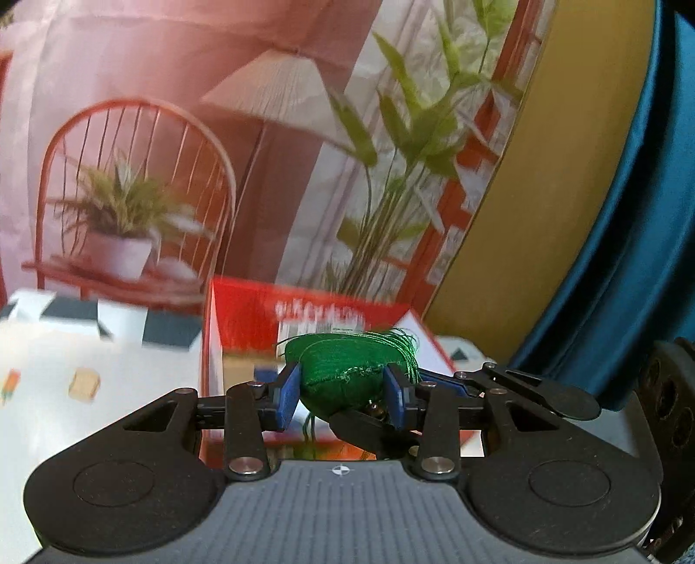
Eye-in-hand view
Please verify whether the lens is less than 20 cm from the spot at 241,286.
No

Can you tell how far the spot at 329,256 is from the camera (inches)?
About 24.9 in

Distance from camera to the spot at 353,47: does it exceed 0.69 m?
No

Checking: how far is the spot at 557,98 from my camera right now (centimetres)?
About 52.7 cm

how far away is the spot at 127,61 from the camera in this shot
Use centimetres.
About 33.0 cm

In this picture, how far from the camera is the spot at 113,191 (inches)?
About 17.2 in

